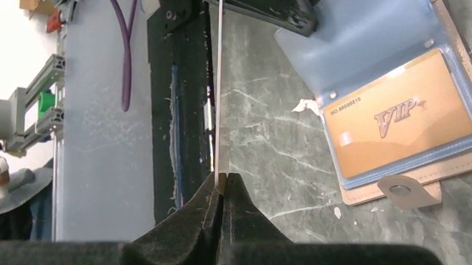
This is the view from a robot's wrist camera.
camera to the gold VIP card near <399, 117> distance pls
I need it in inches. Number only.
9.1
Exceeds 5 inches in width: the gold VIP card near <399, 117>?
no
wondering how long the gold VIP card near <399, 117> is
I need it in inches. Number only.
3.4
